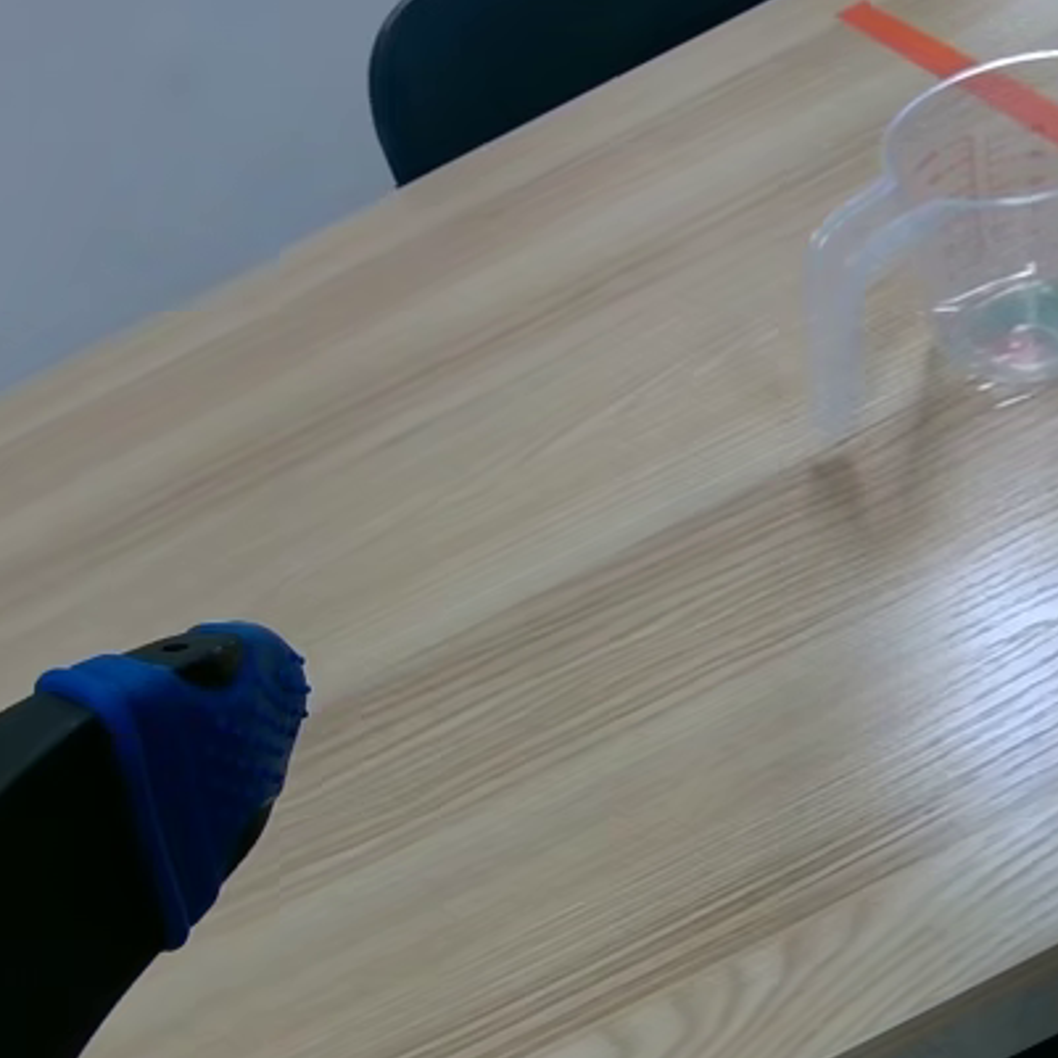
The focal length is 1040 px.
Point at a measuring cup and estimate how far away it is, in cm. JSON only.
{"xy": [1035, 125], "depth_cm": 37.3}
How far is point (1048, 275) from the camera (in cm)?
34.1
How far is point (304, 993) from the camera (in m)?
0.328
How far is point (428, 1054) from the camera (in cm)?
30.3
